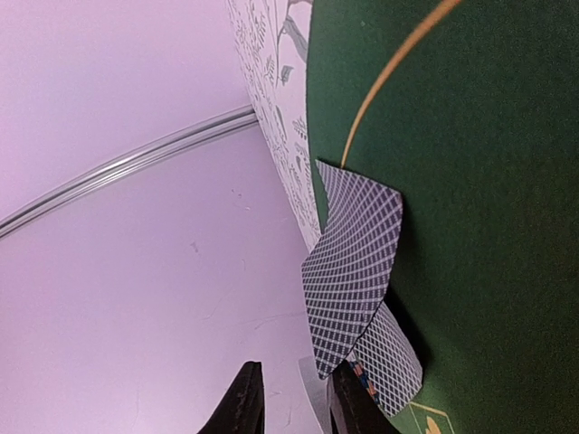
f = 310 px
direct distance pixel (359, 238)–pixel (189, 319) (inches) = 18
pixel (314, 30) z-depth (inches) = 3
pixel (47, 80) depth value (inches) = 11
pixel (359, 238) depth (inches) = 3
